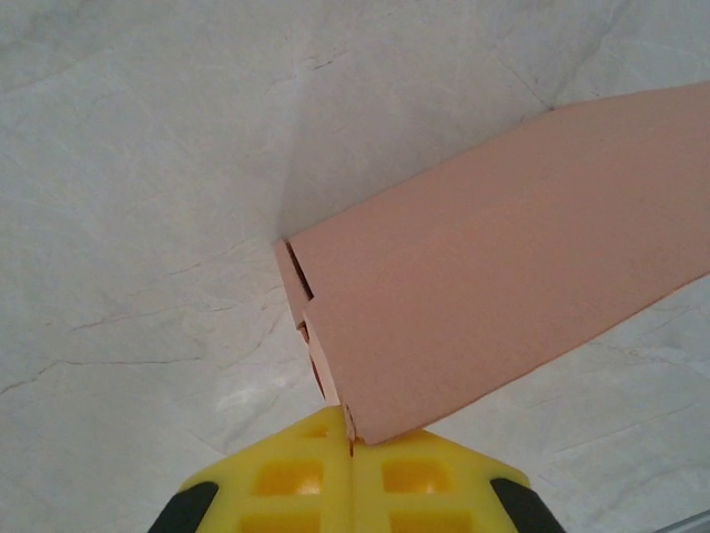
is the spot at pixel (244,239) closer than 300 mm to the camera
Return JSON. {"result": true}
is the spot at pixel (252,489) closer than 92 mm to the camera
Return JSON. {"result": true}
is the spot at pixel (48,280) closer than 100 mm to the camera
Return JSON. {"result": false}
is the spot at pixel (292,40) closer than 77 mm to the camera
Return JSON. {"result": false}
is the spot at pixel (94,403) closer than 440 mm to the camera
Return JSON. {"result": true}
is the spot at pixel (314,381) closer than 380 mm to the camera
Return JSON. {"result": true}
